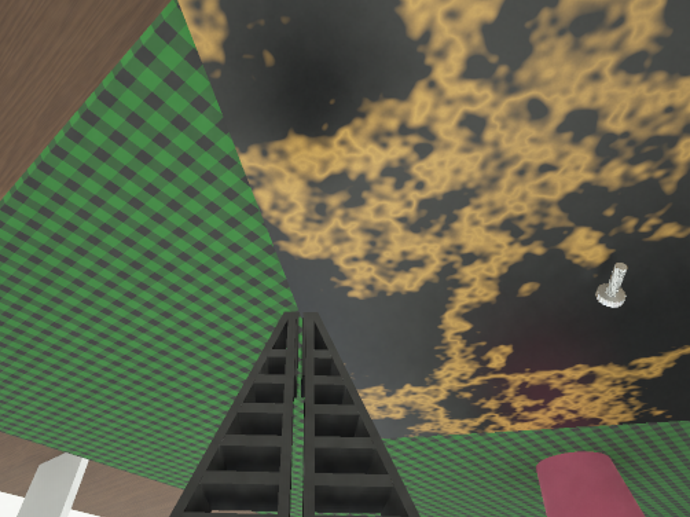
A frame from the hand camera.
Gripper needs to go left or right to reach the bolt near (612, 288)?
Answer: right
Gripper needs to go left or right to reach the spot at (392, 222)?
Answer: right
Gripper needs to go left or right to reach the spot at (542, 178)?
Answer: right
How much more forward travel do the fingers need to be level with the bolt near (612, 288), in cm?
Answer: around 3.3 centimeters
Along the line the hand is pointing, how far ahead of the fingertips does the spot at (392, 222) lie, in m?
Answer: around 0.041 meters
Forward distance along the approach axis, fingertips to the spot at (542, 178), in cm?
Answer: around 4.0 centimeters
